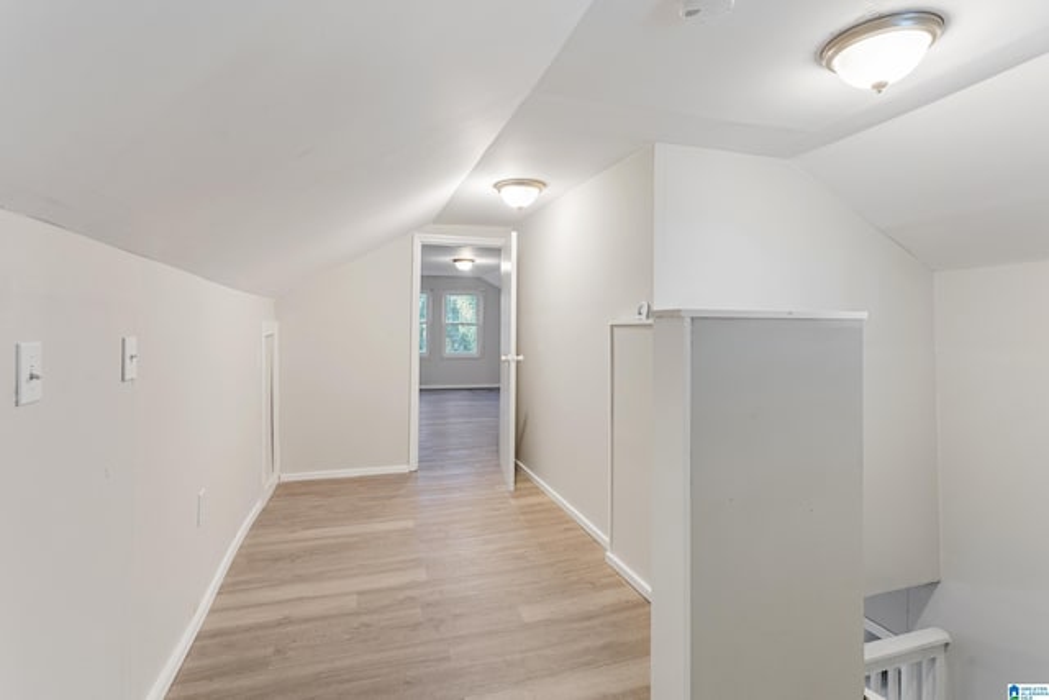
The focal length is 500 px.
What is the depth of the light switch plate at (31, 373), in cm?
93.1
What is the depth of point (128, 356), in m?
1.388
